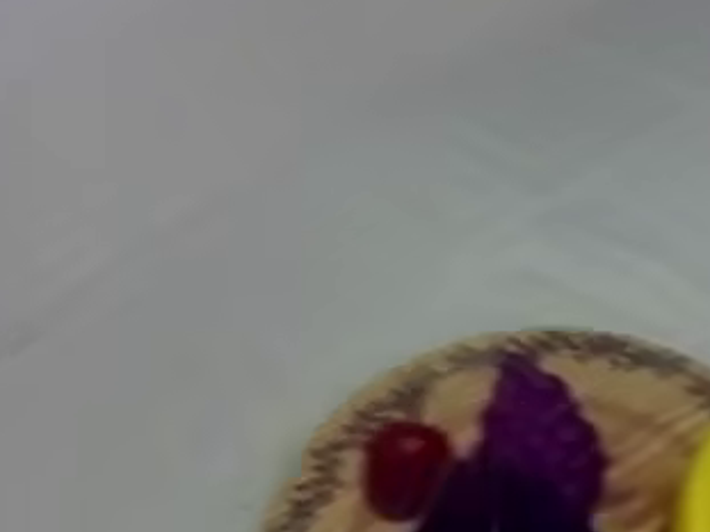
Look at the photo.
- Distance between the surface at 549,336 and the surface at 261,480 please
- 21.6 centimeters.
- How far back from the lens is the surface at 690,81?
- 84.1 centimeters.
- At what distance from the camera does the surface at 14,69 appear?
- 62.6 centimeters.
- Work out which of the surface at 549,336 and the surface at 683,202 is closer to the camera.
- The surface at 549,336.
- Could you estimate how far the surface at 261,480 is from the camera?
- 56.1 centimeters.
